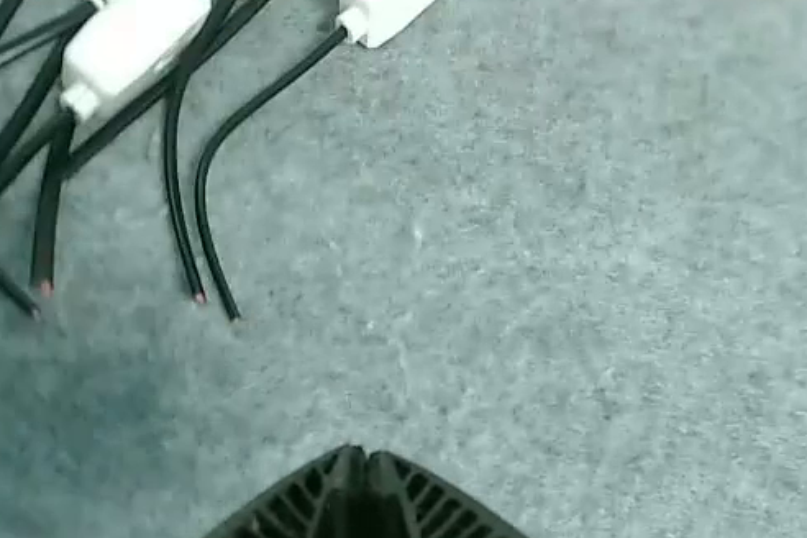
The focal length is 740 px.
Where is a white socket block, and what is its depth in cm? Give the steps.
Position in the image: (136, 36)
Endpoints: (100, 10), (158, 74)
Span in pixels = √((158 − 100)² + (74 − 10)²) = 86 px
True span ≈ 2.7 cm
Depth = focal length × true span / span in pixels = 740 × 2.7 / 86 = 23.2 cm
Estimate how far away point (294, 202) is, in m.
0.24
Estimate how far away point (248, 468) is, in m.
0.21
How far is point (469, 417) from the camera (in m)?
0.23
